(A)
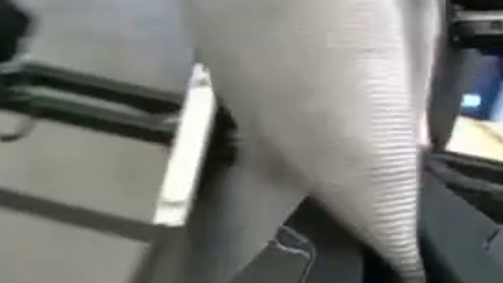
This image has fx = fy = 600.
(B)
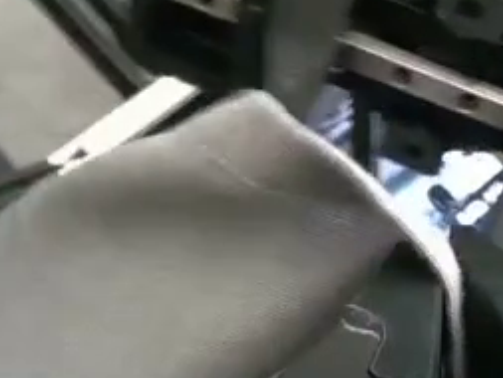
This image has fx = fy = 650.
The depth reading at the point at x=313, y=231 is 9.4 centimetres.
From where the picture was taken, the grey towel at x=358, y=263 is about 9.1 centimetres away.
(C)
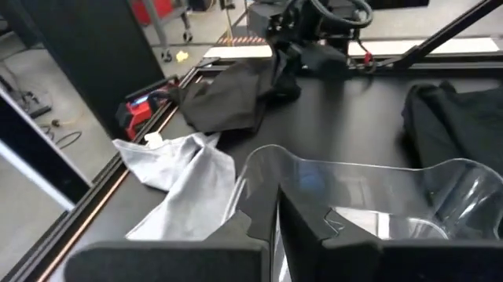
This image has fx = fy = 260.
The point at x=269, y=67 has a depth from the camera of 60.0 centimetres.
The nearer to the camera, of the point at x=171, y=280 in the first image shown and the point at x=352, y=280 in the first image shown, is the point at x=352, y=280 in the first image shown.
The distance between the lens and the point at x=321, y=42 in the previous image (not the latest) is 15.9 centimetres.
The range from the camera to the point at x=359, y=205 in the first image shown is 8.2 centimetres.
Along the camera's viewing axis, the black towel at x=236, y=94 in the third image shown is 53.4 centimetres out.
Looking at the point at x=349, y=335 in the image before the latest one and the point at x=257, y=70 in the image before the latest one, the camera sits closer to the point at x=349, y=335 in the image before the latest one.
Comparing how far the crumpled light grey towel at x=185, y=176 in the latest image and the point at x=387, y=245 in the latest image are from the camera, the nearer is the point at x=387, y=245 in the latest image.
